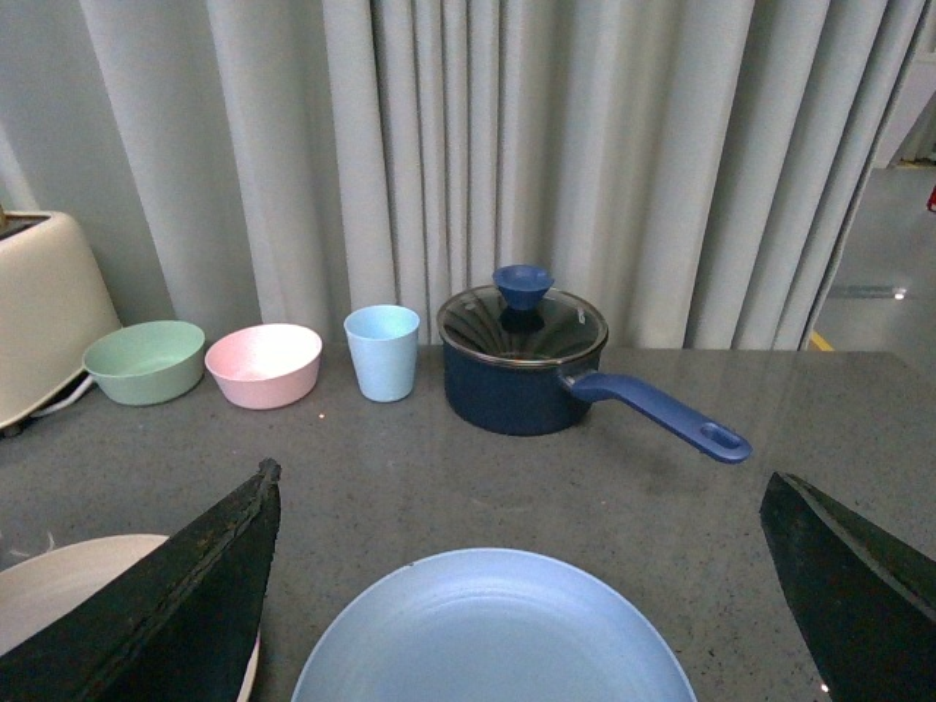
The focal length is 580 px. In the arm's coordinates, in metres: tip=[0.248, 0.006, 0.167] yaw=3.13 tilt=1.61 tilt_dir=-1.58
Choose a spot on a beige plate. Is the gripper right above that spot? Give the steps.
Beige plate: at (72, 587)
Where the gripper would land: below the picture
Gap right in the picture ~ -0.281 m
Gap up in the picture ~ 0.192 m
Picture right, in the arm's axes = (cos(yaw), sin(yaw)) = (cos(3.13), sin(3.13)) = (-1.000, 0.012)
Picture up, in the arm's axes = (-sin(yaw), cos(yaw)) = (-0.012, -1.000)
Move = gap right * picture right + gap up * picture up = -0.281 * (-1.000, 0.012) + 0.192 * (-0.012, -1.000) = (0.279, -0.195) m
Target = tip + move = (0.248, 0.006) + (0.279, -0.195) = (0.527, -0.189) m
Distance to move = sqrt(0.279**2 + (-0.195)**2) = 0.340 m
Lined up (within 0.02 m)? 0.340 >= 0.02, so no
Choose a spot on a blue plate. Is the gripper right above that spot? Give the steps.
Blue plate: at (497, 629)
Where the gripper would land: below the picture
Gap right in the picture ~ 0.003 m
Gap up in the picture ~ 0.173 m
Picture right, in the arm's axes = (cos(yaw), sin(yaw)) = (cos(3.13), sin(3.13)) = (-1.000, 0.012)
Picture up, in the arm's axes = (-sin(yaw), cos(yaw)) = (-0.012, -1.000)
Move = gap right * picture right + gap up * picture up = 0.003 * (-1.000, 0.012) + 0.173 * (-0.012, -1.000) = (-0.005, -0.173) m
Target = tip + move = (0.248, 0.006) + (-0.005, -0.173) = (0.243, -0.167) m
Distance to move = sqrt((-0.005)**2 + (-0.173)**2) = 0.173 m
Lined up (within 0.02 m)? 0.173 >= 0.02, so no
